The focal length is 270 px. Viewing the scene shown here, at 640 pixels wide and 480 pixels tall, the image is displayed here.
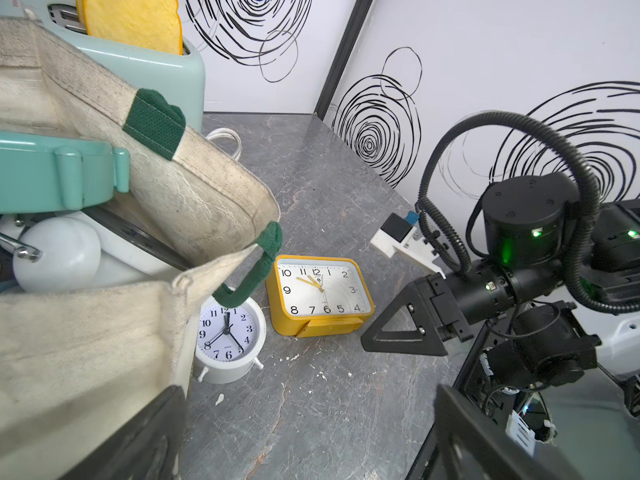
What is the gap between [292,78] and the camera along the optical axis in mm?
769

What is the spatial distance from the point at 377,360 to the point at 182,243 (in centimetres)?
30.1

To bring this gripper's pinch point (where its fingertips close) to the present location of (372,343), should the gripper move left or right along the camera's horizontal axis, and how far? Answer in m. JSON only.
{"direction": "right", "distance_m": 0.057}

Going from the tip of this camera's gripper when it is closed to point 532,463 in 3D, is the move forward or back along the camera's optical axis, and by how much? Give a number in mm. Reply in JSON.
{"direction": "back", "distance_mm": 33}

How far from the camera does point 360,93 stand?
0.827 meters

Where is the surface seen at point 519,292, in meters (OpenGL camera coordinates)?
(0.194, -0.048, -0.270)

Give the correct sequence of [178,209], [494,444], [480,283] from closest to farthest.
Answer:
[494,444] < [178,209] < [480,283]

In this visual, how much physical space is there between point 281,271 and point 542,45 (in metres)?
0.657

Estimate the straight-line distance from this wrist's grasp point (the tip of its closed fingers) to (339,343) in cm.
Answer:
30.2

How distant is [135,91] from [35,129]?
79mm

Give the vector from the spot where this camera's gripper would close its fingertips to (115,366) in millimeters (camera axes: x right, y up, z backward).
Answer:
(-81, 3, -12)

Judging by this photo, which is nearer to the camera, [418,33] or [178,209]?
[178,209]

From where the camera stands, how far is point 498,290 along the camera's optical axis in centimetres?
27.3

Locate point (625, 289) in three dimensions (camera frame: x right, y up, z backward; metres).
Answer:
(0.258, -0.039, -0.237)

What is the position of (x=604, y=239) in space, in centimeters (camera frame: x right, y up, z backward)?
(24.7, 0.1, -24.3)

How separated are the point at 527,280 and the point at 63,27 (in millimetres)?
553

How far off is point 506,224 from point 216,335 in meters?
0.295

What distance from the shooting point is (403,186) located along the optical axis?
811mm

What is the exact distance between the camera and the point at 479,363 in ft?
1.479

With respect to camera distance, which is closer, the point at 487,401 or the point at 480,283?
the point at 480,283

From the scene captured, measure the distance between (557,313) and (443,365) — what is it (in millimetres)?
167

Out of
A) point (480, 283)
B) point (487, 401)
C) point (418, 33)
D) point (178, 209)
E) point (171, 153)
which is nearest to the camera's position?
point (171, 153)

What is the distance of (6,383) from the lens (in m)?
0.089

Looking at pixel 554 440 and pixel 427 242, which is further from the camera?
pixel 554 440

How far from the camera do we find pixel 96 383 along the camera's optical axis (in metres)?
0.105

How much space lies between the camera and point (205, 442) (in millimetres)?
251

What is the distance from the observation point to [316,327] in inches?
13.74
